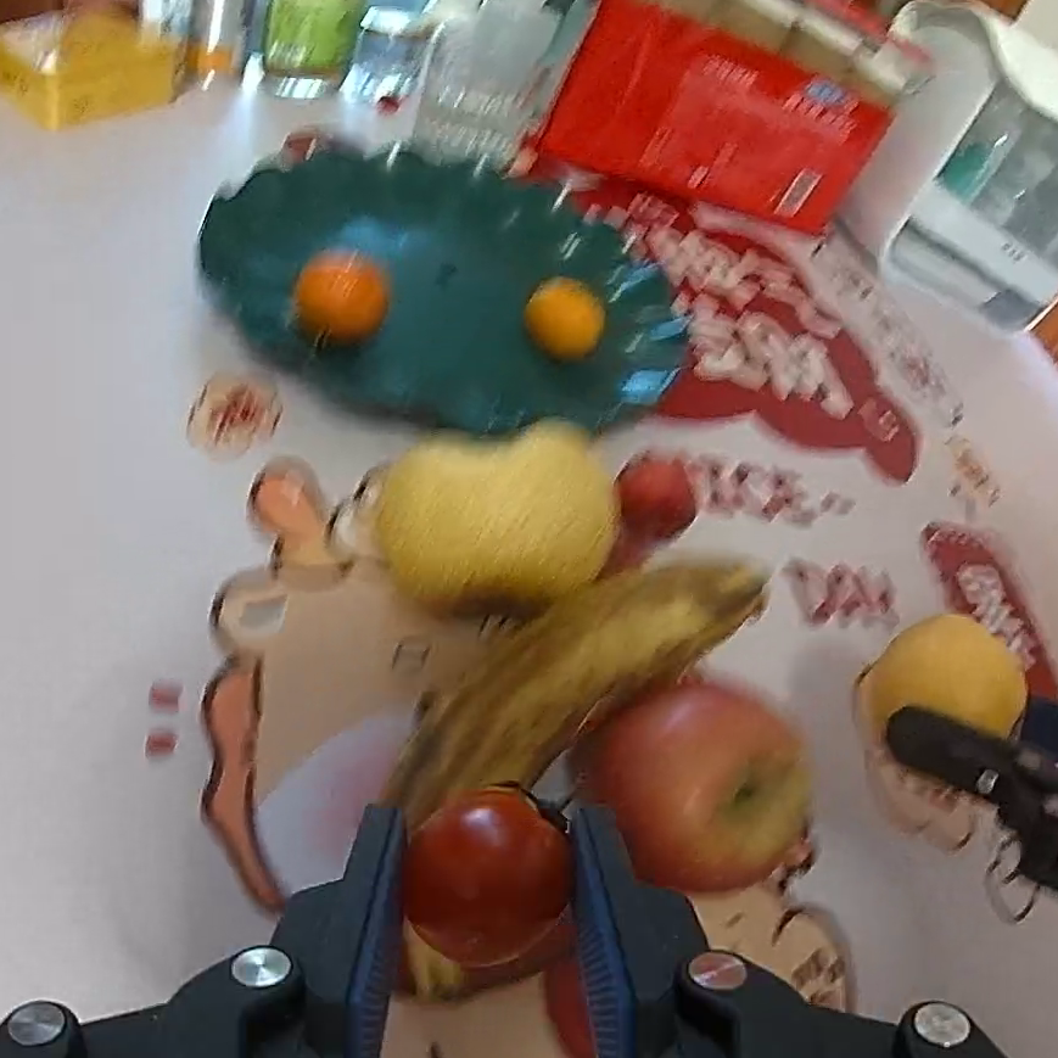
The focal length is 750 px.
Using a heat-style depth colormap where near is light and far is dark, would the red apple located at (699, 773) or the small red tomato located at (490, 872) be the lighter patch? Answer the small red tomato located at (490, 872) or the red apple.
the small red tomato
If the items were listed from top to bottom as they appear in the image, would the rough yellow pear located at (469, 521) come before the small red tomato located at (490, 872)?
yes
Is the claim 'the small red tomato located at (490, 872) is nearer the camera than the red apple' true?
yes
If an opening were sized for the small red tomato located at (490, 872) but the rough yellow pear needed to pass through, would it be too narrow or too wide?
too narrow
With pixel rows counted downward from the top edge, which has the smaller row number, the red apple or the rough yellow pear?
the rough yellow pear
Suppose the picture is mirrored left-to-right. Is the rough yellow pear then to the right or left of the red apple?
right
